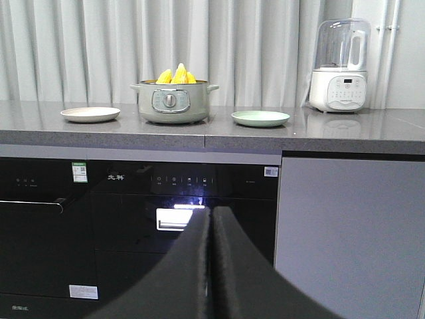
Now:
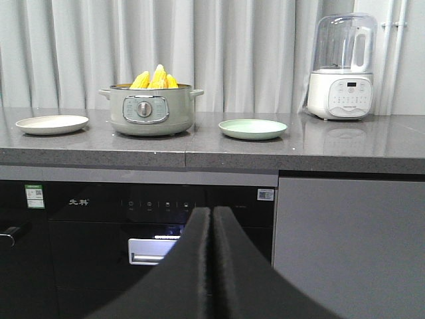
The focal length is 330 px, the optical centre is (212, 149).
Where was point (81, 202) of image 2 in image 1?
[118, 177]
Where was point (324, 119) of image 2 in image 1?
[324, 111]
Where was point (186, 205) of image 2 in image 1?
[204, 180]
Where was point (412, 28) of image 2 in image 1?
[403, 31]
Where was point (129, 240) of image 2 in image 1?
[157, 209]
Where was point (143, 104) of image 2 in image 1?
[169, 96]
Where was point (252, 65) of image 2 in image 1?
[260, 64]
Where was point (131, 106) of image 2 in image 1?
[159, 97]
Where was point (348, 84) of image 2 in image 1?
[344, 81]
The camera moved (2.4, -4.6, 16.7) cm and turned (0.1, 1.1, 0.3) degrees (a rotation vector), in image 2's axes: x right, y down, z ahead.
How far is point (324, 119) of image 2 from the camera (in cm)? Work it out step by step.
In image 1: (324, 111)
Lens distortion: small
With the camera's turn undone = (324, 111) rotated by (-0.1, -1.1, -0.3) degrees = (317, 111)
Disparity in y = 111 - 119 = -8 px, too small to triangulate
Depth by eye ≈ 122.2 cm
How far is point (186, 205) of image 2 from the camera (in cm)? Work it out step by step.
In image 1: (204, 180)
Lens distortion: small
With the camera's turn undone = (204, 180) rotated by (-0.1, -1.1, -0.3) degrees = (198, 181)
Disparity in y = 181 - 205 = -24 px
Pixels from centre = 181 - 149 = 32 px
Depth = (focal length * move down - pixels from centre * move ahead) / disparity = (330 * (-4.6) - 32 * 16.7) / (-24) = (-1518 - 534.4) / (-24) = -2052.4 / (-24) = 85.5 cm
